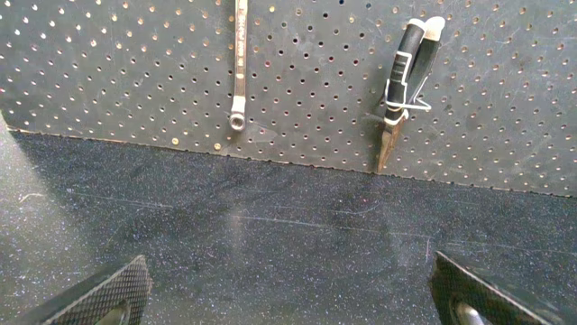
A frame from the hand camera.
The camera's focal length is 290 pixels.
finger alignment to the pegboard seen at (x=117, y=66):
left by 193 millimetres / up by 28 millimetres
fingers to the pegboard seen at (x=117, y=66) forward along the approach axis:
243 millimetres
